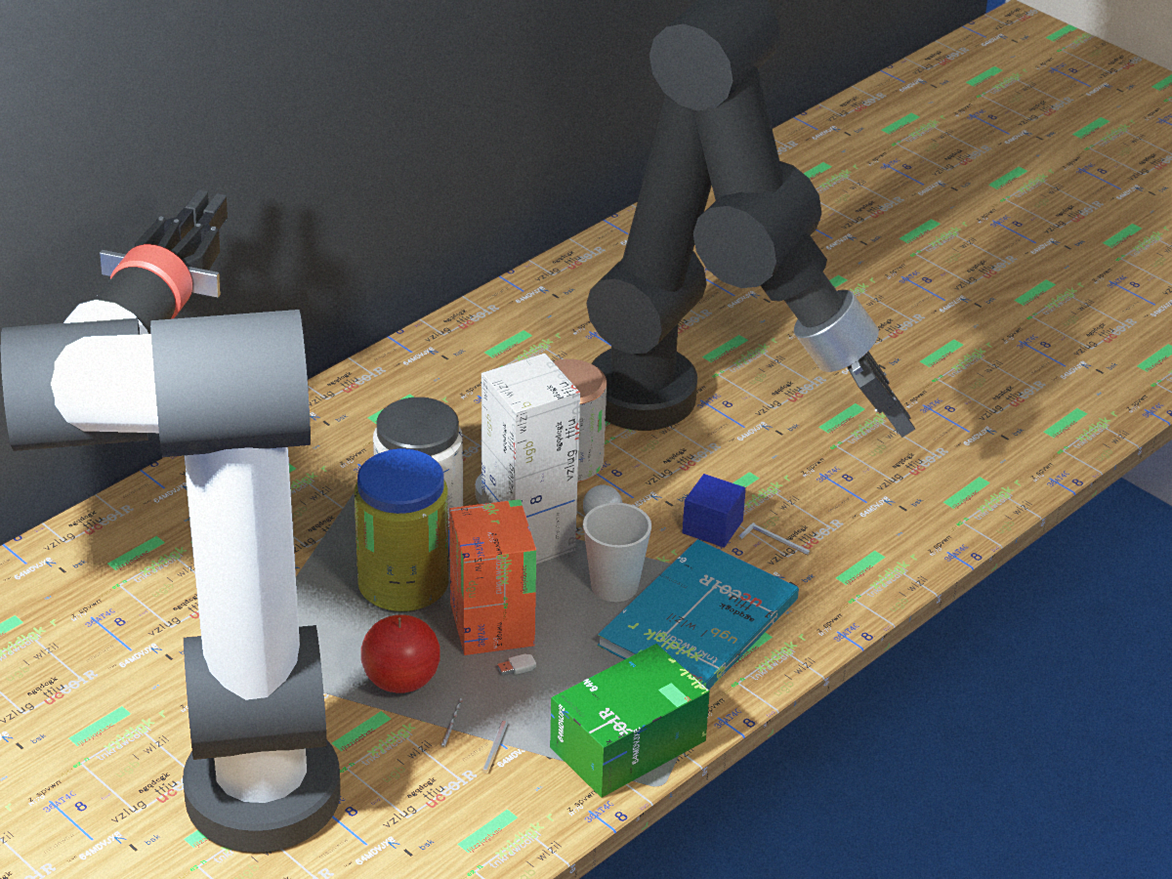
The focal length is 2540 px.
The distance from the camera to the point at column 620, row 730 comes out to 2.24 metres.
Measured point to point, the cup seen at column 616, row 549 and the jar seen at column 401, row 529 are 0.21 metres apart.
The point at column 620, row 730 lies at a distance from the cube seen at column 713, row 510 of about 0.34 metres.
The picture puts the cup seen at column 616, row 549 at a depth of 2.41 metres.
